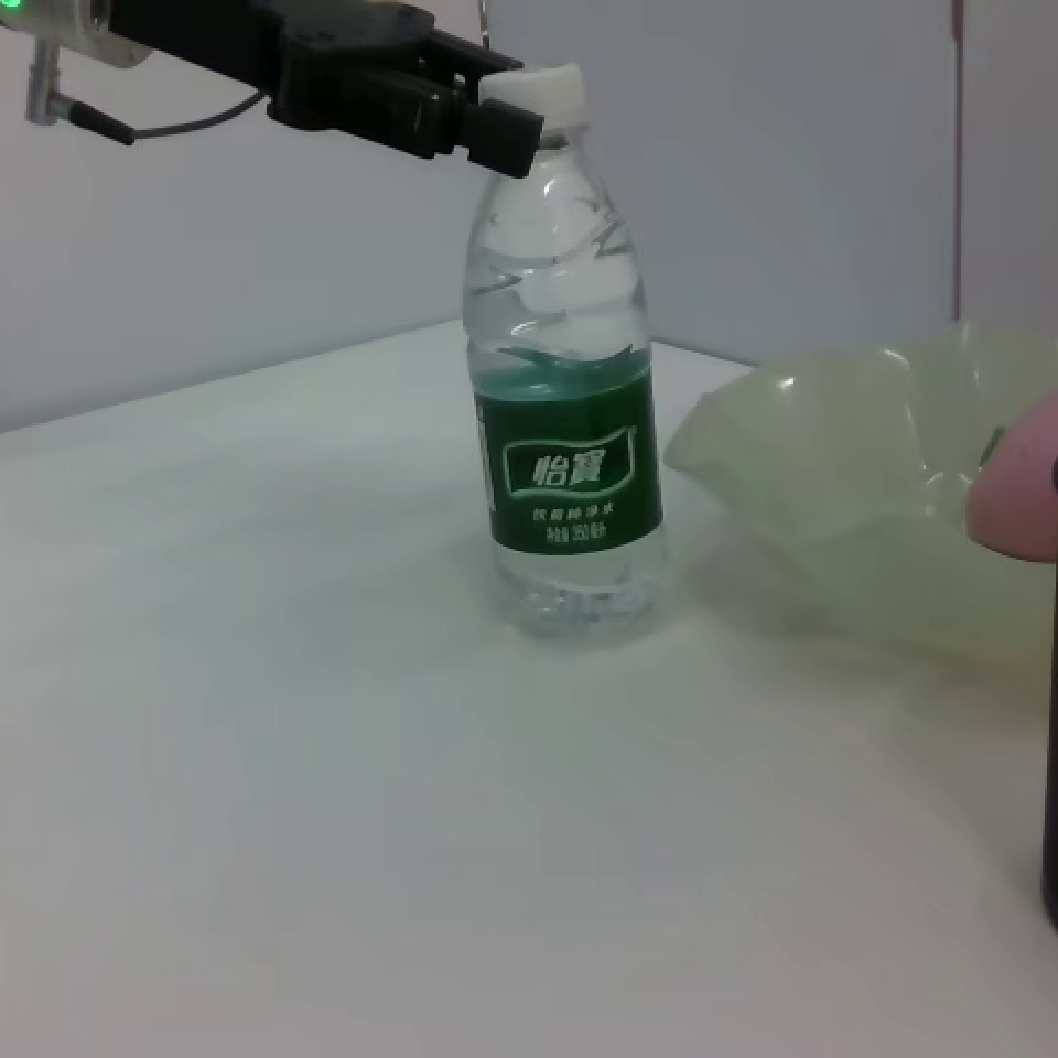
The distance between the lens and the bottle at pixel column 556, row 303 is 40.8 cm.
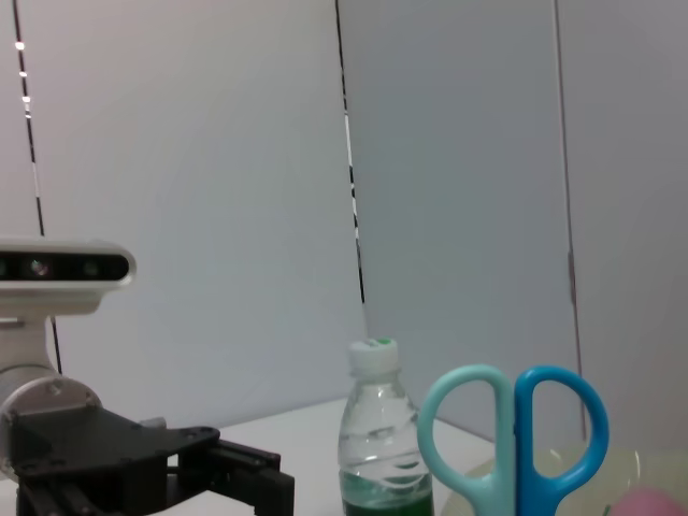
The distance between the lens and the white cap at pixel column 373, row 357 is 40.1 cm.
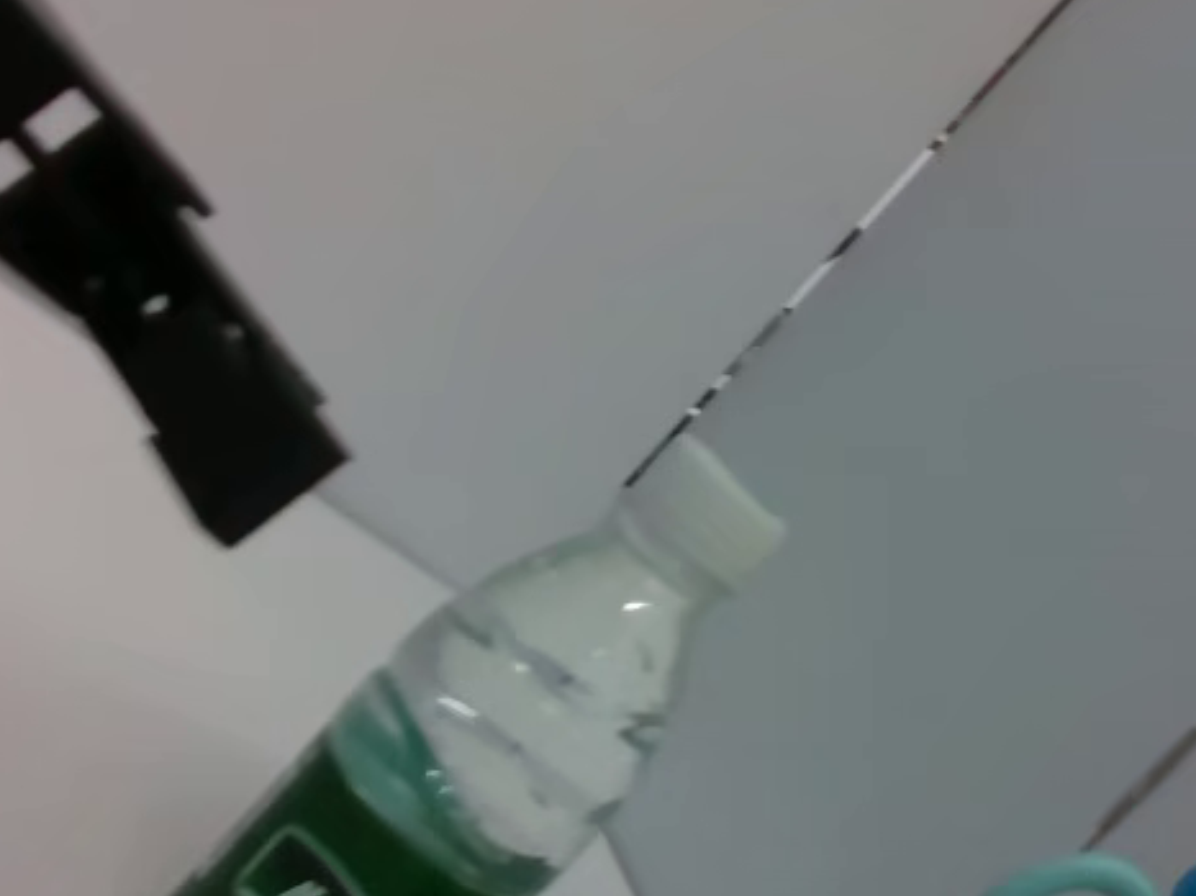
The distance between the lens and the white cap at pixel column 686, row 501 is 31.5 cm.
